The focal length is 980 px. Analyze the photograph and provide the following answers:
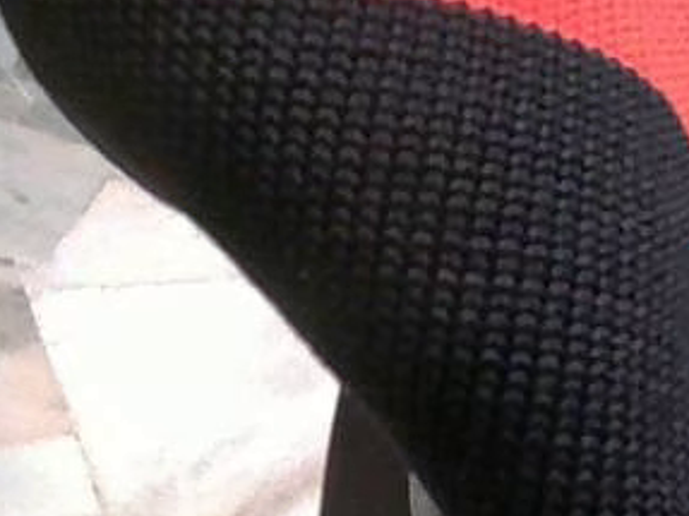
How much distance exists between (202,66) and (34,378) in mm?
1142

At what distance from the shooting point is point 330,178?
5.6cm

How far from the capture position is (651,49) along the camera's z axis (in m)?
0.060

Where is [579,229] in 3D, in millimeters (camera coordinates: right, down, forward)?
(13, -2, 55)

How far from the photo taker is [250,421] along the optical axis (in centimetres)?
111.0

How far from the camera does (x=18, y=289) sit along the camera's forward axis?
48.89 inches

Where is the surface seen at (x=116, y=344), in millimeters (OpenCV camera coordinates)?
(-257, 102, 1185)

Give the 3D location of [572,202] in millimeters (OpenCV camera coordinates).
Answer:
(13, -3, 55)

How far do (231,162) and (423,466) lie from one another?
0.82 inches

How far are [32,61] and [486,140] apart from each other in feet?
0.101

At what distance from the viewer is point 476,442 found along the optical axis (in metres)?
0.055

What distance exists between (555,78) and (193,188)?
0.022 m

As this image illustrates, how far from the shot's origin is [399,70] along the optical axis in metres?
0.055

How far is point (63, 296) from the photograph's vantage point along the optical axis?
1.236 metres

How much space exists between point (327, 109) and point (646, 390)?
0.94 inches

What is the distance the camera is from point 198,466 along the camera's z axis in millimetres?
1063

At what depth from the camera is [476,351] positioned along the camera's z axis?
5.4 cm
